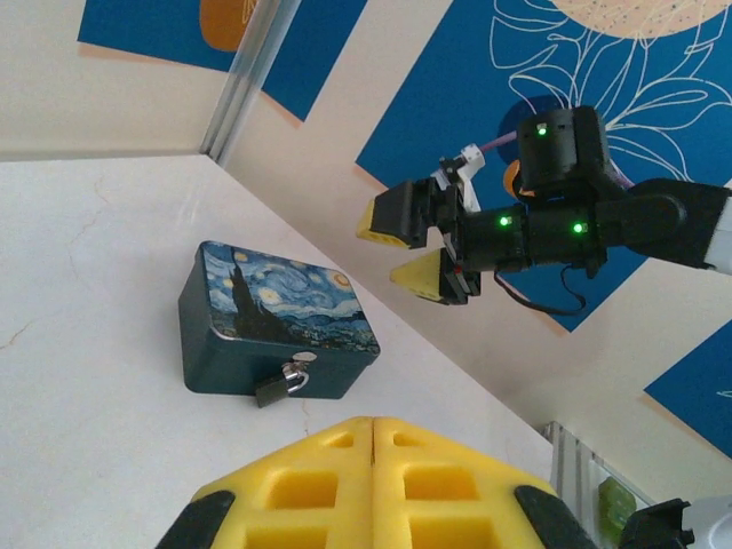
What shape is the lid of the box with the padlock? The lid is a rectangle with rounded corners.
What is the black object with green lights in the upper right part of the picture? It is a robot arm with a gripper.
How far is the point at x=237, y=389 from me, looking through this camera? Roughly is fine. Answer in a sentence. It's about 40 centimetres away.
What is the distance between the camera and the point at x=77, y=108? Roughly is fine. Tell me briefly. Maybe 56 centimetres.
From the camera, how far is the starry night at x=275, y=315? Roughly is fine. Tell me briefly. Somewhere near 41 centimetres.
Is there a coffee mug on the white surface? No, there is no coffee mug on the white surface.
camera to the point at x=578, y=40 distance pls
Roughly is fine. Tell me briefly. 56 centimetres, roughly.
